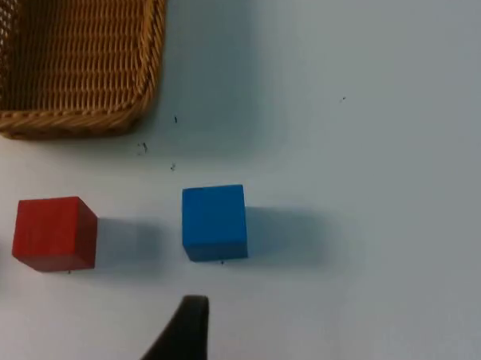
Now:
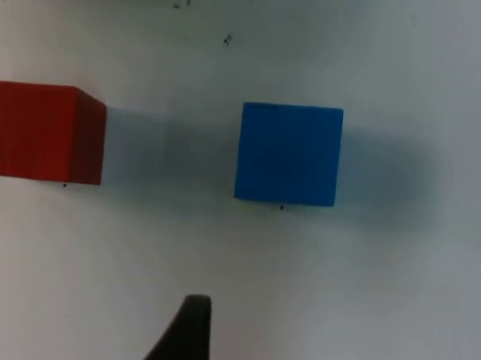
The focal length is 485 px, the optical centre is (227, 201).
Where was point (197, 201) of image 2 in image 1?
[163, 269]
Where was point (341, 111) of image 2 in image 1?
[241, 185]
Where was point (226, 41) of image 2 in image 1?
[171, 168]
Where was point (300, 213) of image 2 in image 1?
[235, 265]
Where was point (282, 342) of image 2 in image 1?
out of view
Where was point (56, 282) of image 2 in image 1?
[64, 344]
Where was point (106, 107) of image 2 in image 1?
[97, 217]
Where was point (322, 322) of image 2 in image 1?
[263, 340]
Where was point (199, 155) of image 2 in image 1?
[162, 239]
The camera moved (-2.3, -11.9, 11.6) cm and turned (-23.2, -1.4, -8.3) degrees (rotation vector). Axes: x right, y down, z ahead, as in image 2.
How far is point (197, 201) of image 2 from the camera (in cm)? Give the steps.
Same point in image 1: (163, 269)
Lens distortion: small
Without the rotation = (163, 269) rotated by (23.2, 1.4, 8.3) degrees = (179, 60)
Parallax in y = 60 - 201 = -141 px
Pixels from centre = 60 - 201 = -141 px
Depth = (focal length · move down - pixels from centre · move ahead) / parallax = (485 · (-11.9) - (-141) · 11.6) / (-141) = (-5771.5 - (-1635.6)) / (-141) = -4135.9 / (-141) = 29.3 cm
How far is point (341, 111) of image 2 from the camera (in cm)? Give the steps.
Same point in image 1: (241, 185)
Lens distortion: small
Without the rotation = (241, 185) rotated by (23.2, 1.4, 8.3) degrees = (273, -22)
Parallax in y = -22 - 111 = -133 px
Pixels from centre = -22 - 201 = -223 px
Depth = (focal length · move down - pixels from centre · move ahead) / parallax = (485 · (-11.9) - (-223) · 11.6) / (-133) = (-5771.5 - (-2586.8)) / (-133) = -3184.7 / (-133) = 23.9 cm
